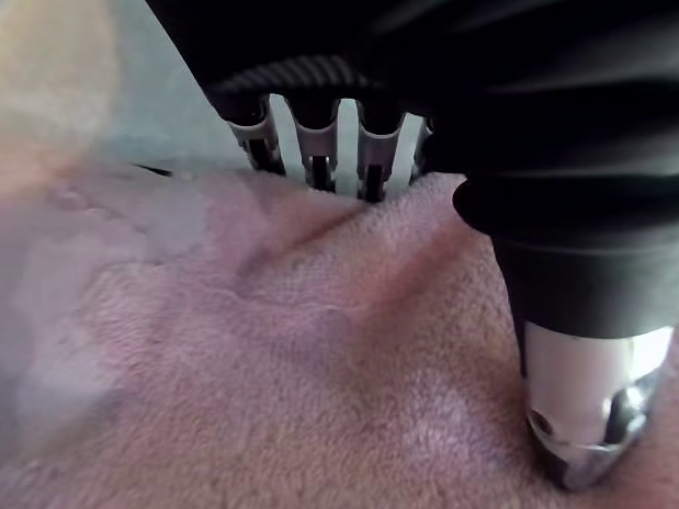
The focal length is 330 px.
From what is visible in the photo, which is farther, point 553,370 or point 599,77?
point 553,370

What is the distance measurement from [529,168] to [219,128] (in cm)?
15.5

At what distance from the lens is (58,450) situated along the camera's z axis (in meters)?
0.110

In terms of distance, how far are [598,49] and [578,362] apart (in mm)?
58

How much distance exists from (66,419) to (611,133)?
169 mm

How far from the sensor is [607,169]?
0.047 m

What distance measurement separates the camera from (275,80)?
0.290ft

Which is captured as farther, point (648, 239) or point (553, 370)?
point (553, 370)

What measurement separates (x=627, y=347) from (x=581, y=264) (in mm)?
26

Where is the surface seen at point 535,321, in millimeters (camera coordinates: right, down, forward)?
(40, 14, 67)

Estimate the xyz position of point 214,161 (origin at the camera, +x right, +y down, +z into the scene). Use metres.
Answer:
(-0.061, -0.045, 0.167)

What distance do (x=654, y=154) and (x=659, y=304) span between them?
0.030 metres

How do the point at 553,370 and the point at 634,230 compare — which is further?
the point at 553,370

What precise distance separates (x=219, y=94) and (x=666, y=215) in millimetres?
113

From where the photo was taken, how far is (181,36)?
8.3 centimetres

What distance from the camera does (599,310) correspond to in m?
0.059

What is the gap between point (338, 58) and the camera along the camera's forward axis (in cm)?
7.3

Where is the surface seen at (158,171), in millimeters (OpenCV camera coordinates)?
(-91, -42, 172)

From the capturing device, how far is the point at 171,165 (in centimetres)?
17.0

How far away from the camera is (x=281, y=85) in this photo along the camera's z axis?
9.0cm

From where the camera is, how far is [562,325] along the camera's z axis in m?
0.064
